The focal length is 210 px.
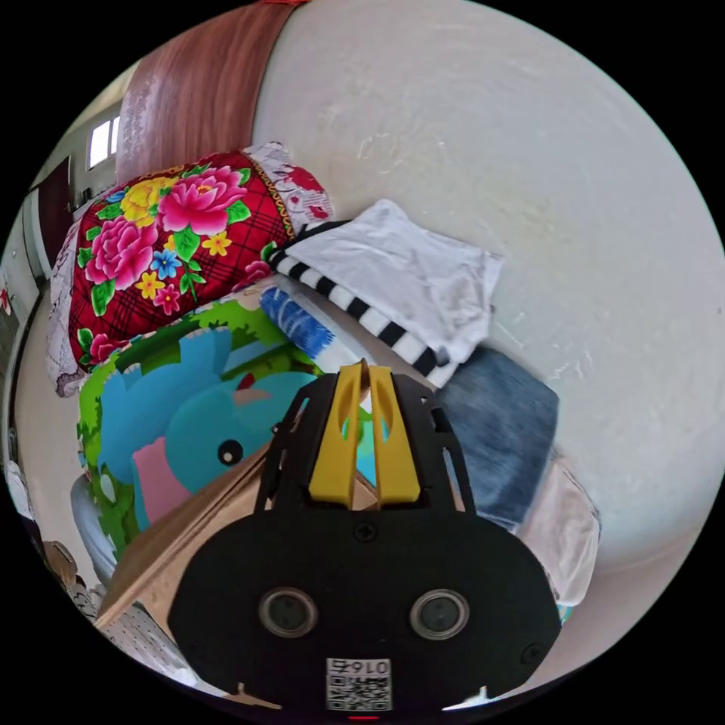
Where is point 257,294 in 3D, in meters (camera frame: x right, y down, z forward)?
(-0.385, -0.267, 0.673)

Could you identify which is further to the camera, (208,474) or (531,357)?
(531,357)

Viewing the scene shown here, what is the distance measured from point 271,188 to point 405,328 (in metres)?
0.770

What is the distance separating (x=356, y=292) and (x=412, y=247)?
0.244m

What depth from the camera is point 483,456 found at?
1.299ft

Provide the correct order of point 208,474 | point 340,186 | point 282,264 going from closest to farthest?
point 208,474 < point 282,264 < point 340,186

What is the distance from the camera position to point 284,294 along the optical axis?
0.571m

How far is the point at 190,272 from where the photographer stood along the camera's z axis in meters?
0.491

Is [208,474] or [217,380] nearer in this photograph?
[208,474]

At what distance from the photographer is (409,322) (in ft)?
1.207

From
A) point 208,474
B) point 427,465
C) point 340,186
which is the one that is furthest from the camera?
point 340,186

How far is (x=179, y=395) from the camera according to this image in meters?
0.412

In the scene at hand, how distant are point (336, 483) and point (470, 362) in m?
0.580

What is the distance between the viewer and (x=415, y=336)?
1.216ft

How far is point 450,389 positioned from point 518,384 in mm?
228

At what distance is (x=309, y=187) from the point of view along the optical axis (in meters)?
0.670

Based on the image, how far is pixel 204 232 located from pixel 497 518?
1.114 m

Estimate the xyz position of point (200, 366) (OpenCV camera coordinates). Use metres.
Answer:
(-0.448, -0.009, 0.472)

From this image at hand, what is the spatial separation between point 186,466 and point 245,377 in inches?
10.32

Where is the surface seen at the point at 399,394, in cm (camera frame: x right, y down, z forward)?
(1.5, 1.1, 9.6)

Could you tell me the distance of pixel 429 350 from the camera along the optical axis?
0.372m

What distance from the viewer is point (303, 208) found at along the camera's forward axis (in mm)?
660

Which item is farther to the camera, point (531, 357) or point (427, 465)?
point (531, 357)
